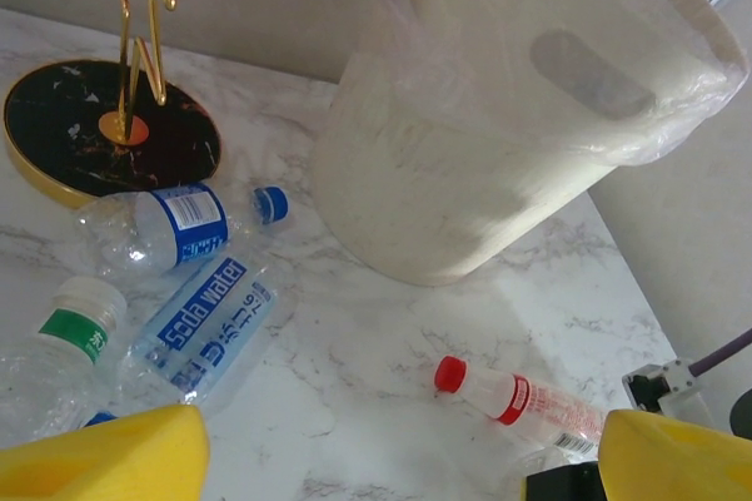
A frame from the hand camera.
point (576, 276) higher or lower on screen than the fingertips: higher
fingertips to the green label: 10.5 inches
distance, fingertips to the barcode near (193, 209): 11.8 inches
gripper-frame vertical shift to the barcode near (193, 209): down by 2.1 inches
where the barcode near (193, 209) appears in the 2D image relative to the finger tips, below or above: above
